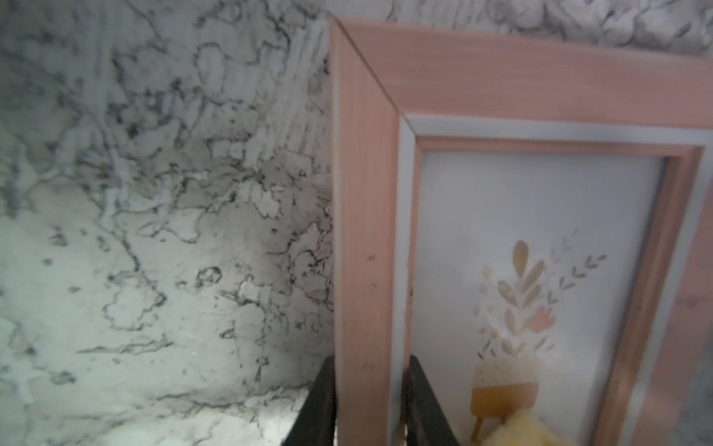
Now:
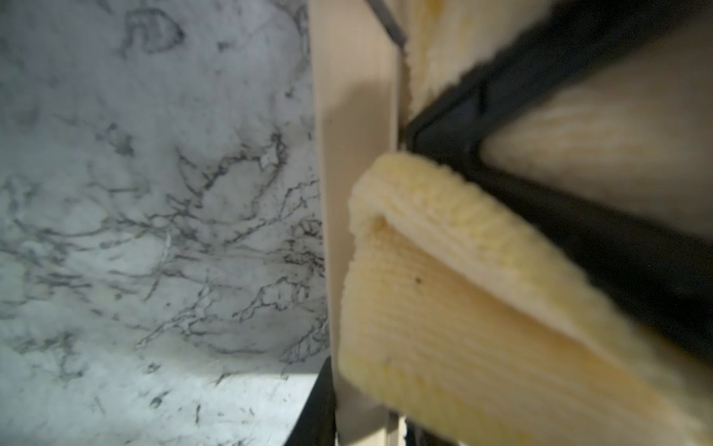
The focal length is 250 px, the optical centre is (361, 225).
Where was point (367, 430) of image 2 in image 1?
out of view
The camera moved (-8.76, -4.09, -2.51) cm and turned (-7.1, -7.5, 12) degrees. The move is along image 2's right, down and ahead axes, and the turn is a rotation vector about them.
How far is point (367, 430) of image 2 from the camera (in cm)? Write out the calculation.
In image 1: out of view, so can't triangulate
Depth ≈ 8.1 cm
